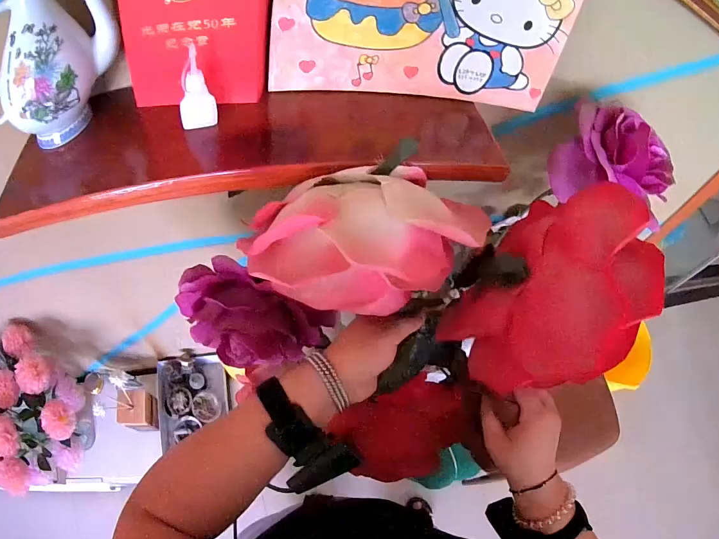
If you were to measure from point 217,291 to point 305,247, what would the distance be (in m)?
0.186

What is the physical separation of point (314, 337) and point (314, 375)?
0.141 metres

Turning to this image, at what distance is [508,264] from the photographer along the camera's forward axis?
32.4cm

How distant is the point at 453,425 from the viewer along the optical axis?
1.414 feet

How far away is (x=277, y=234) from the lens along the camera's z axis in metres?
0.276

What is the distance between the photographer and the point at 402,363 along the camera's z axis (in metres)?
0.370

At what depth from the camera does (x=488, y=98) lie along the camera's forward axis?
1.334 feet

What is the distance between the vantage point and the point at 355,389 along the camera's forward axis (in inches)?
12.80

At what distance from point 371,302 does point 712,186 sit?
3.452ft

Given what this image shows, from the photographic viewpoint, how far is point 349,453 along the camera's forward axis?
31.1cm

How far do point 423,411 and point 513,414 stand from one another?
13.0 cm

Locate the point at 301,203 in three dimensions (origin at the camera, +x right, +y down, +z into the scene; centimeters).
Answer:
(-4.3, -4.9, 28.8)

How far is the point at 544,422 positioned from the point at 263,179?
0.343 m

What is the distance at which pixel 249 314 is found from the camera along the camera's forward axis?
410 millimetres

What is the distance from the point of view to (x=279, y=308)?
42.0 cm

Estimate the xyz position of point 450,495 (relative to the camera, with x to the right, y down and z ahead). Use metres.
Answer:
(0.318, 0.810, 1.231)

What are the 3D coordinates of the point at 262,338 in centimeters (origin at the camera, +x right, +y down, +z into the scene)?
(-10.8, 7.4, 42.3)
